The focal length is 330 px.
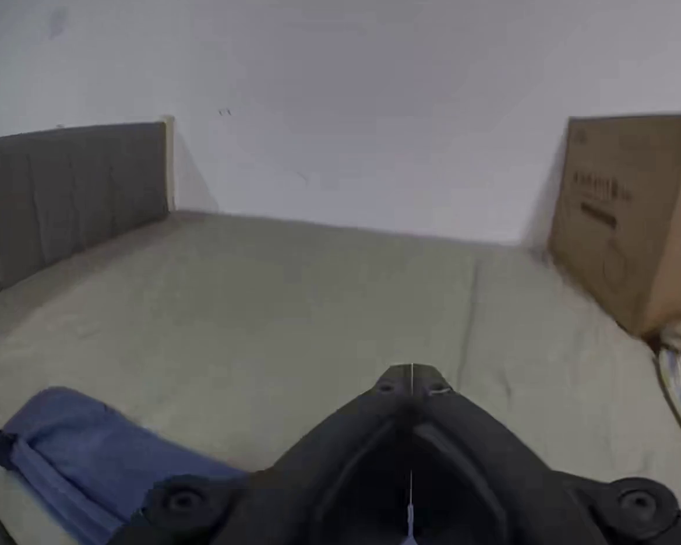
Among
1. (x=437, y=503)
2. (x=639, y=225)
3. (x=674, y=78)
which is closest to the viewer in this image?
(x=437, y=503)

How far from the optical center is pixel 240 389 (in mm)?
443

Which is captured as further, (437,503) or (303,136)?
(303,136)

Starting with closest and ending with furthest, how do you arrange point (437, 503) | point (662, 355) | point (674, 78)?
point (437, 503), point (662, 355), point (674, 78)

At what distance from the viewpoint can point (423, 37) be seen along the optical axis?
86.3cm

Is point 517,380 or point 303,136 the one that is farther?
point 303,136

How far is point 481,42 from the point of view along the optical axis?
0.82 m

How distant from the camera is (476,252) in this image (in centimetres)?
99.5

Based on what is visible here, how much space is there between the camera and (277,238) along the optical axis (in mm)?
1023

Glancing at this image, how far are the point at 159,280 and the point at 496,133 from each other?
1.07 meters

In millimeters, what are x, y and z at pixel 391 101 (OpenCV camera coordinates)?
(150, -559, 976)

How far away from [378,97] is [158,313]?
2.932ft

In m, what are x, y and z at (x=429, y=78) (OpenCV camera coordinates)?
(0.266, -0.628, 0.917)

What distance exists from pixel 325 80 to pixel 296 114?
155 mm

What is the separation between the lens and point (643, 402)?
0.35 m

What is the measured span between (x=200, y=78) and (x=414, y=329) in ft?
3.93

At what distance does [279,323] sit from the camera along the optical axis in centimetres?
59.8

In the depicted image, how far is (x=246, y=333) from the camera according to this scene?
56.3 centimetres

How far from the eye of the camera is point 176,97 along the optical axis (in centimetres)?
113.3

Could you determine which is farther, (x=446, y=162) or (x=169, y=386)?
(x=446, y=162)

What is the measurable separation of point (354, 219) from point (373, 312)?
582 millimetres

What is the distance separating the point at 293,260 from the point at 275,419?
522 millimetres

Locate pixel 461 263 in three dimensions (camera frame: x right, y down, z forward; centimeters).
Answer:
(34.5, -2.3, 90.2)
